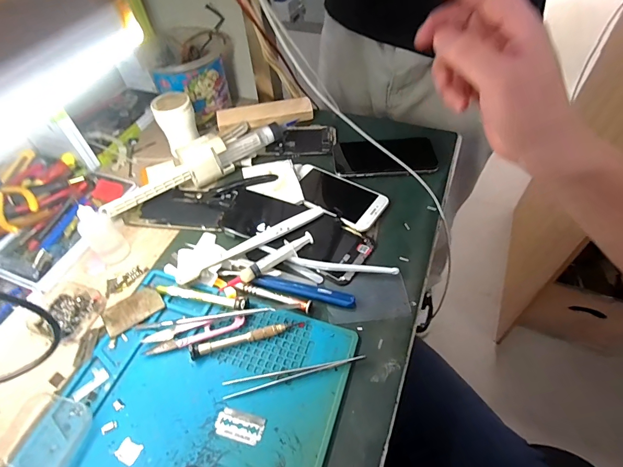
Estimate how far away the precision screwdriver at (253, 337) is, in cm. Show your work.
Edges: (190, 353), (303, 322)
Actual size parallel to the image plane ≈ 11.6 cm
Apparent size = sqrt((303 - 190)^2 + (353 - 322)^2) = 117 px
Focal length ≈ 370 px
Distance = focal length * actual size / apparent size = 370 * 11.6 / 117 = 36.7 cm
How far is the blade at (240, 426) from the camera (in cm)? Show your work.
Edges: (216, 418), (263, 433)
Actual size parallel to the image plane ≈ 4.3 cm
Apparent size = sqrt((263 - 216)^2 + (433 - 418)^2) = 49 px
Distance = focal length * actual size / apparent size = 370 * 4.3 / 49 = 32.5 cm
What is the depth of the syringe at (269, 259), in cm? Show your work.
Edges: (222, 289), (311, 236)
Actual size parallel to the image plane ≈ 11.8 cm
Apparent size = sqrt((311 - 222)^2 + (289 - 236)^2) = 104 px
Distance = focal length * actual size / apparent size = 370 * 11.8 / 104 = 42.0 cm
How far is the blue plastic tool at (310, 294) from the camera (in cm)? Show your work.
Edges: (255, 279), (356, 303)
Actual size parallel to the image plane ≈ 11.2 cm
Apparent size = sqrt((356 - 255)^2 + (303 - 279)^2) = 104 px
Distance = focal length * actual size / apparent size = 370 * 11.2 / 104 = 39.8 cm
